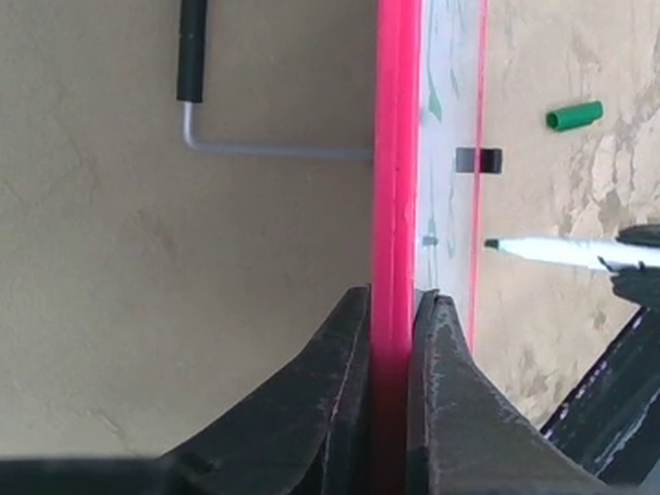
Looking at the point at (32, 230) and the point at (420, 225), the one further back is the point at (32, 230).
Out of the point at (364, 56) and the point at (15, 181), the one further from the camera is the point at (364, 56).
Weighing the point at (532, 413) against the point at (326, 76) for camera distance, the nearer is the point at (326, 76).
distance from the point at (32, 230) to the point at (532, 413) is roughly 32.5 centimeters
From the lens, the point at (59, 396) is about 33.0 centimeters away.
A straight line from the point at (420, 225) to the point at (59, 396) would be 24.9 centimeters long.
